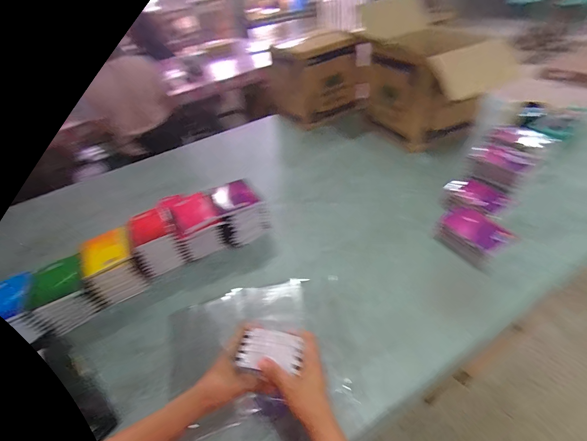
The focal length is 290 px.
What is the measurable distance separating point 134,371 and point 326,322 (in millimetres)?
396

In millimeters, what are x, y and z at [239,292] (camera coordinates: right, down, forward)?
(-122, 163, 665)

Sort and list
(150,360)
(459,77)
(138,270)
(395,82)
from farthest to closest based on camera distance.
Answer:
(395,82) > (459,77) > (138,270) > (150,360)

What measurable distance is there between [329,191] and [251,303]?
1.417 feet

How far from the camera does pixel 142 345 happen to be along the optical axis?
62.7 cm

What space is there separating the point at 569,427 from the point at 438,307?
972 millimetres

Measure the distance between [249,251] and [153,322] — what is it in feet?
0.896

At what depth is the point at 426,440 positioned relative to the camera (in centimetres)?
111.8

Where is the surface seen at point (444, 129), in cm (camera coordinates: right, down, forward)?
(52.6, -31.4, 101.4)

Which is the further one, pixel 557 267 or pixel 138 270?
pixel 138 270

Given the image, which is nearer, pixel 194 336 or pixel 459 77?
pixel 194 336

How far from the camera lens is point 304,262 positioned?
711 millimetres

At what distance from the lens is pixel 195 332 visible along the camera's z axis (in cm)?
63.4

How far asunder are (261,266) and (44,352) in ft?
1.437

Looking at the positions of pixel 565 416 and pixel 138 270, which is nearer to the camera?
pixel 138 270

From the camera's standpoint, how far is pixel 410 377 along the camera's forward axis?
47.7 centimetres

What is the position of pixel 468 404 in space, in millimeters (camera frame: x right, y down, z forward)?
(674, 709, 1124)

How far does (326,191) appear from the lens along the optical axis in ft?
2.986

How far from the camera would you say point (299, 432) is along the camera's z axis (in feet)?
1.499

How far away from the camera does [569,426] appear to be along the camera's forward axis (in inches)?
39.40

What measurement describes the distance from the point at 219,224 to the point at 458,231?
57.0cm

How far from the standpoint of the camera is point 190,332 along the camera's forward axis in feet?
2.085

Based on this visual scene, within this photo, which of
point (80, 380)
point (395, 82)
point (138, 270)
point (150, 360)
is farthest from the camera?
point (395, 82)
